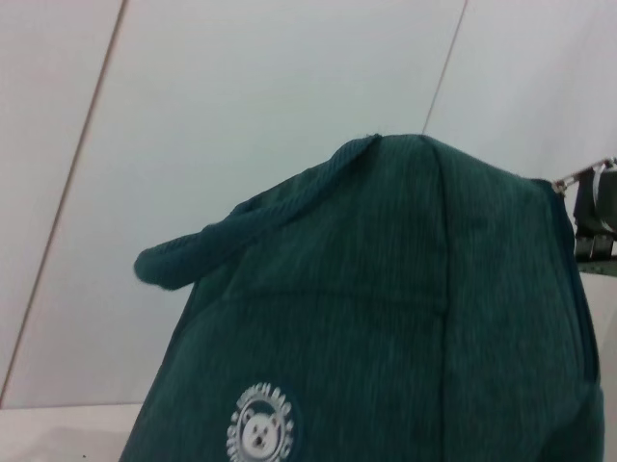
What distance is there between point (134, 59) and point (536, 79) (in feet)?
1.916

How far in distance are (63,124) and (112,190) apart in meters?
0.055

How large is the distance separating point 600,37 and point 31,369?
0.894 metres

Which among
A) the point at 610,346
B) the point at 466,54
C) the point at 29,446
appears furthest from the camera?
the point at 610,346

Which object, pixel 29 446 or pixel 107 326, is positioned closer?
pixel 29 446

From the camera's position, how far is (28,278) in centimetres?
38.2

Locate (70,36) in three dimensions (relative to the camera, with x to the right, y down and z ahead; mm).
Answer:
(-141, -121, 361)

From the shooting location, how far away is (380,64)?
560 mm

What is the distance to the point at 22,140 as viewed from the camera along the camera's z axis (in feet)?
1.171

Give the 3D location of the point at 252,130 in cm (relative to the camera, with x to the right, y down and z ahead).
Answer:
(-4.1, -8.4, 47.4)

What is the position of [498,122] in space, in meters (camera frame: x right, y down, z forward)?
(0.248, -0.141, 0.746)

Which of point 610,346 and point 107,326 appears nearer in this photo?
point 107,326

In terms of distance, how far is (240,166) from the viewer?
18.73 inches

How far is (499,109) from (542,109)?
118mm

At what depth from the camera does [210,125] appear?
17.55 inches

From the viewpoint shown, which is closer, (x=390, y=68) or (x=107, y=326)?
(x=107, y=326)

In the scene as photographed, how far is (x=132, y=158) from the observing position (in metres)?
0.409

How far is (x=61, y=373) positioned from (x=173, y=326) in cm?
9.0

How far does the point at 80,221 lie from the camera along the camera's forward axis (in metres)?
0.396

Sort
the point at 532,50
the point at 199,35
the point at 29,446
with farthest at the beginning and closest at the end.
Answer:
the point at 532,50, the point at 199,35, the point at 29,446

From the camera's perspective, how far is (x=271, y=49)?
468 mm

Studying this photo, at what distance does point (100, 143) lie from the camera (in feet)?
1.282

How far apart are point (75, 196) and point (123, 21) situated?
0.387ft
